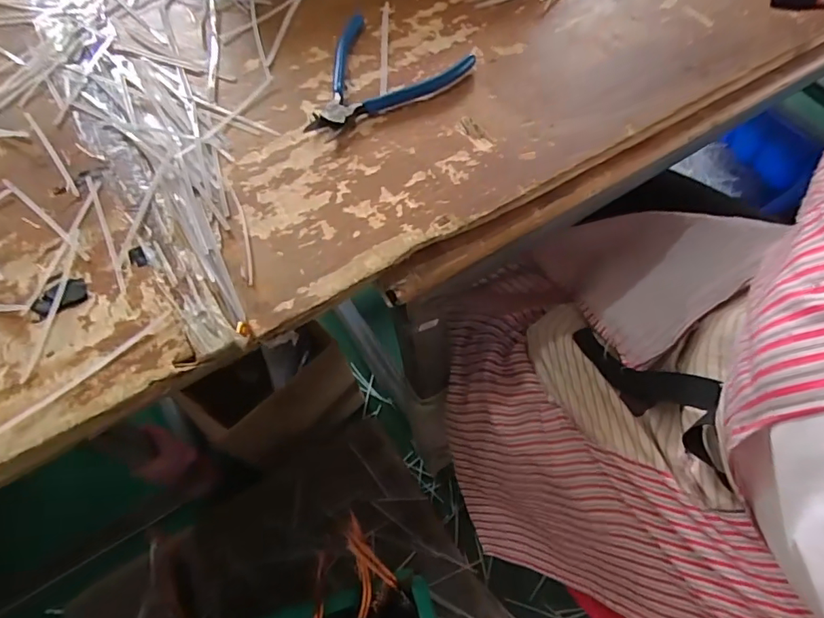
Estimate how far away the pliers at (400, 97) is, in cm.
41.8
